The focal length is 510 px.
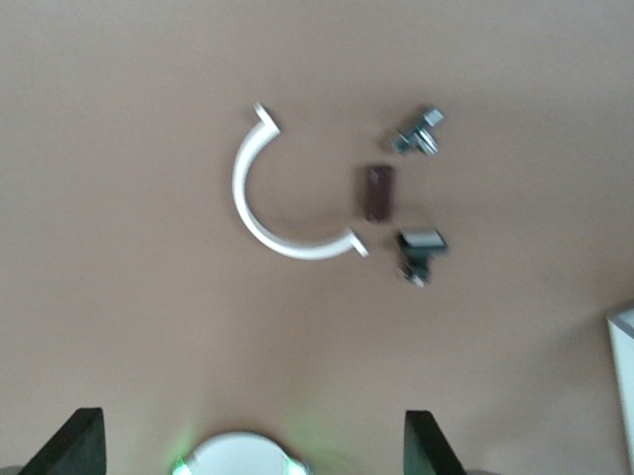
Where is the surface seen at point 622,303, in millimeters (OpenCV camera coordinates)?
(400, 87, 685)

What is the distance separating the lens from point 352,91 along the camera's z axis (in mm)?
539

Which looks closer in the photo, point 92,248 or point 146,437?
point 92,248

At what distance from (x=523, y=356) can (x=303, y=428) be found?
0.314 meters

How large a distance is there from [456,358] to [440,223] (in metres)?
0.199

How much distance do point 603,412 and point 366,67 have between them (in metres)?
0.606

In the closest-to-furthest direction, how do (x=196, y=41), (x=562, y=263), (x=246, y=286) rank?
(x=196, y=41), (x=246, y=286), (x=562, y=263)

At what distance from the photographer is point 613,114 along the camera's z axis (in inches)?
22.97

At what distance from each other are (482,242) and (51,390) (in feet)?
1.890

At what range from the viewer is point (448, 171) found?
586mm

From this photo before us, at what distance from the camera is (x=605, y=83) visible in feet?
1.866

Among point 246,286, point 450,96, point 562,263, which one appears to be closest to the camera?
point 450,96

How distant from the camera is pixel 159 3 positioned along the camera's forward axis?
0.485 metres

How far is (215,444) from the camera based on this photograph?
68.2 cm

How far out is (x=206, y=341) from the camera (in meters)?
0.633

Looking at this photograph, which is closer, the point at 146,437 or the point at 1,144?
the point at 1,144

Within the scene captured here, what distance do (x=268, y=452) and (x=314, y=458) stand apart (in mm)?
75

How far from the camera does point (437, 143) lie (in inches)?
22.50

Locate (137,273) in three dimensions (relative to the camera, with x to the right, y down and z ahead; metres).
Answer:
(-0.212, 0.043, 0.587)

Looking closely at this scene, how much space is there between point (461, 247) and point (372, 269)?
0.363ft

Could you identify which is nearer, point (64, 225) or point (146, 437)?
point (64, 225)

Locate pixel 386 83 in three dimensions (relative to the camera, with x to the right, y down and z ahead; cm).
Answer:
(7.2, -16.1, 54.0)

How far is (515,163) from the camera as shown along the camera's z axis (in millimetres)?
591
